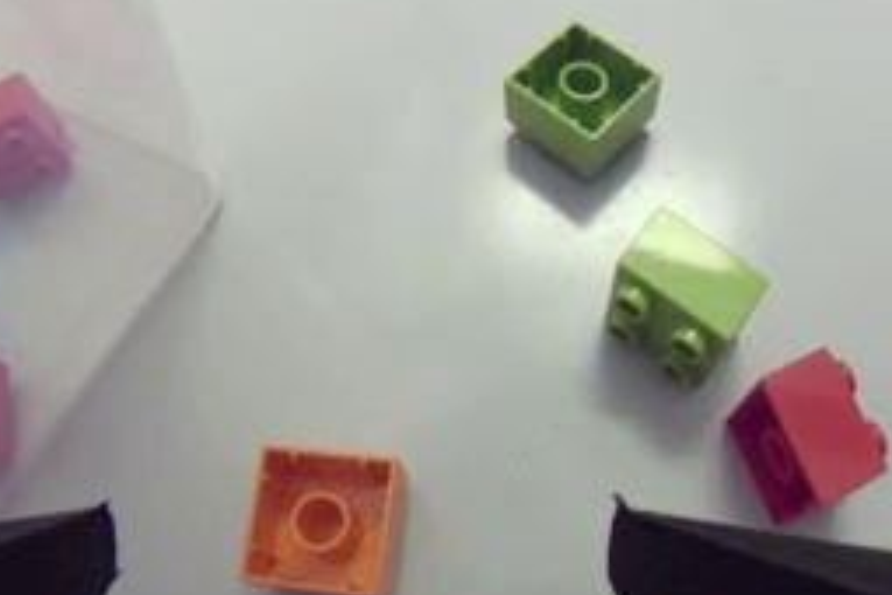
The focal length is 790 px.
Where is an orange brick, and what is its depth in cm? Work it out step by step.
Location: (327, 491)
Endpoints: (313, 590), (333, 451)
Size in pixels = √((333 - 313)² + (590 - 451)²) = 140 px
Physical size ≈ 3.2 cm
Distance from the camera = focal length × physical size / size in pixels = 790 × 3.2 / 140 = 18.1 cm
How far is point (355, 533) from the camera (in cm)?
17.1
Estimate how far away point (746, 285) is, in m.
0.162
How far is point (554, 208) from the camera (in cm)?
21.3
